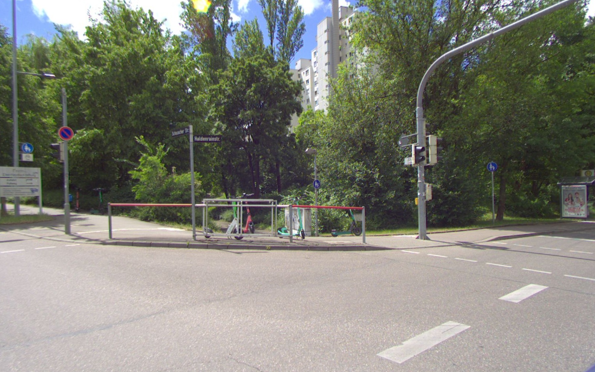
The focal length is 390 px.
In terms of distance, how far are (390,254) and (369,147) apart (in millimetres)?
13388

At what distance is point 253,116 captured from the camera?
33.3 metres

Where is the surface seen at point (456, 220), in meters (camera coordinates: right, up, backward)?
(7.41, -1.59, -18.86)

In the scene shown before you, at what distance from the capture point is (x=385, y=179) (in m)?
19.9

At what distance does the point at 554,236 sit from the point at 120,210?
18660mm

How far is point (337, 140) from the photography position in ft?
76.3

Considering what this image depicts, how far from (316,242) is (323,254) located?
1143mm

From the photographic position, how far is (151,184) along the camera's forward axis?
1790 cm

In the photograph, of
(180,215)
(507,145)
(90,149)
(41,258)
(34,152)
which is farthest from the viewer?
(507,145)

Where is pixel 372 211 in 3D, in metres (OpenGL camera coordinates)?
(3.75, -1.24, -20.03)

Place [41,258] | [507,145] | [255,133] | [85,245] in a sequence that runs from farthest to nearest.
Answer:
[255,133], [507,145], [85,245], [41,258]

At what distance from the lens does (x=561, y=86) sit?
21042mm

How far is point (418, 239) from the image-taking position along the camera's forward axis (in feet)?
38.5

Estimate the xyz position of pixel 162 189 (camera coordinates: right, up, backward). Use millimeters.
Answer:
(-6252, -159, -17593)

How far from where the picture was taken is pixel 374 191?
19.6m

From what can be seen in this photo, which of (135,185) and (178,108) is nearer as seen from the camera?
(135,185)

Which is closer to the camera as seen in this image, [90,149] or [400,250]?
[400,250]

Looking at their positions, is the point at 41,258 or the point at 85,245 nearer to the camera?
the point at 41,258

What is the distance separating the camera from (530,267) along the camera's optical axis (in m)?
7.91

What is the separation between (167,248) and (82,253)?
6.12 feet

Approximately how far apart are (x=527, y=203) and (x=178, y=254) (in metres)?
29.6

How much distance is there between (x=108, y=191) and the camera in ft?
65.2

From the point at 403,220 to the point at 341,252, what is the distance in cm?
1259
